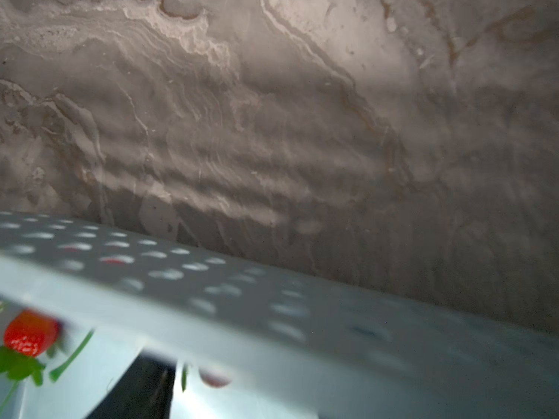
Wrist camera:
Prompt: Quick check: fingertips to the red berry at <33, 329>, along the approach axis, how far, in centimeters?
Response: Approx. 1.7 centimeters.

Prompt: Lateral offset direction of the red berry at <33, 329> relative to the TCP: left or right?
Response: Left.

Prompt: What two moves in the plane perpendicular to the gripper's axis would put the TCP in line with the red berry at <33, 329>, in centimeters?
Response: Left by 10.3 centimeters and down by 2.1 centimeters.

